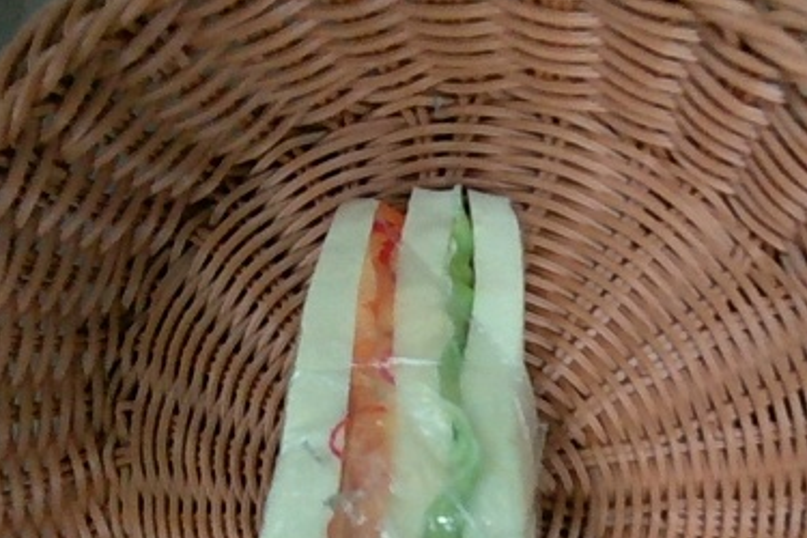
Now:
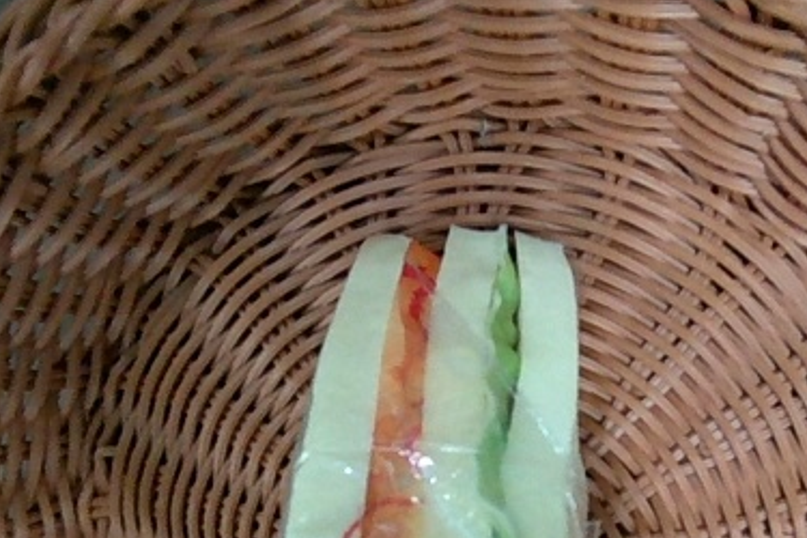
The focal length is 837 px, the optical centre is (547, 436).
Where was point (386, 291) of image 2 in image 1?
[359, 243]
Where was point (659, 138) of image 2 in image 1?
[587, 103]
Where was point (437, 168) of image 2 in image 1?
[400, 140]
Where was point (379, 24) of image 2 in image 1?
[342, 17]
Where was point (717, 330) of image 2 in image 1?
[648, 266]
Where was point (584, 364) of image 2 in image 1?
[533, 300]
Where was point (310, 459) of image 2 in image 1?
[302, 376]
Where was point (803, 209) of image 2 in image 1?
[713, 157]
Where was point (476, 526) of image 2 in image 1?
[439, 420]
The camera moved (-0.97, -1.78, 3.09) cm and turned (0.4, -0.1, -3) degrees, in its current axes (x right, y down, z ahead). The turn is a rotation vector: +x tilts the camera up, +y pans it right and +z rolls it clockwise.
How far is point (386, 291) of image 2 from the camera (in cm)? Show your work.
In image 1: (359, 243)
Lens distortion: small
Without the rotation = (359, 243) rotated by (-0.4, 0.1, 3) degrees = (371, 240)
Shift in y = 240 - 291 = -51 px
Pixels from centre = 240 - 436 = -196 px
Depth = (focal length * move down - pixels from centre * move ahead) / shift = (837 * (-1.78) - (-196) * 3.09) / (-51) = (-1489.86 - (-605.64)) / (-51) = -884.22 / (-51) = 17.3 cm
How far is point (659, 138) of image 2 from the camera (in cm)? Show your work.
In image 1: (587, 103)
Lens distortion: small
Without the rotation = (587, 103) rotated by (-0.4, 0.1, 3) degrees = (606, 112)
Shift in x = 606 - 659 = -53 px
Pixels from centre = 606 - 547 = 59 px
Depth = (focal length * move right - pixels from centre * move ahead) / shift = (837 * (-0.97) - 59 * 3.09) / (-53) = (-811.89 - 182.31) / (-53) = -994.2 / (-53) = 18.8 cm
